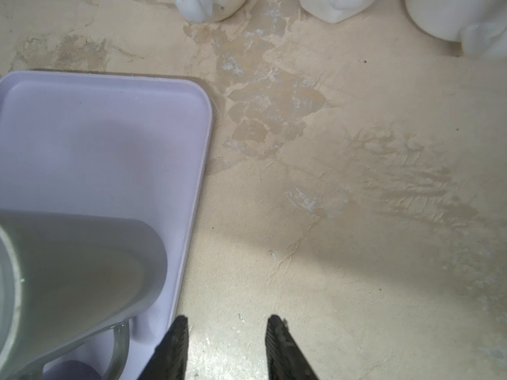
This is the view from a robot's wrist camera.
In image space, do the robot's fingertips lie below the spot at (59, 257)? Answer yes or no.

Yes.

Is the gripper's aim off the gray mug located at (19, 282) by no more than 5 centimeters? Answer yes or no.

No.

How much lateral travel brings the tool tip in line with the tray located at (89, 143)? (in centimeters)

Approximately 14 centimeters left.

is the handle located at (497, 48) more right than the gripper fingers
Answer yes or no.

Yes.

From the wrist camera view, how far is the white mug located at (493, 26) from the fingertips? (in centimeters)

Around 22 centimeters to the white mug located at (493, 26).

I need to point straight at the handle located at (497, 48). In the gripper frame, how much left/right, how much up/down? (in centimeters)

To center the handle located at (497, 48) on the tool axis, the gripper moves 16 centimeters right and 10 centimeters up.

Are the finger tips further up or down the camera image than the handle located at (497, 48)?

In the camera image, the finger tips appear further down.

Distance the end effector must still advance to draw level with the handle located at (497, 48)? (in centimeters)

About 9 centimeters.

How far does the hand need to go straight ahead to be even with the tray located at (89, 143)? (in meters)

Still 0.17 meters.

